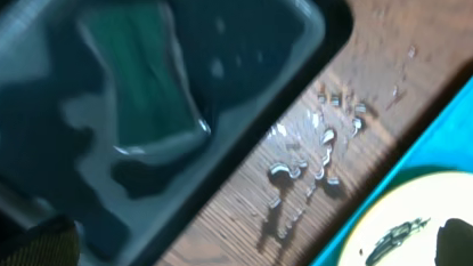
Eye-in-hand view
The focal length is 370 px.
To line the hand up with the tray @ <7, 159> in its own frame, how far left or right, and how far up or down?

It's 17 centimetres left and 7 centimetres down in the gripper's frame.

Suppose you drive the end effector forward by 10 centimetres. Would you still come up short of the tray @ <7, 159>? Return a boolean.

True

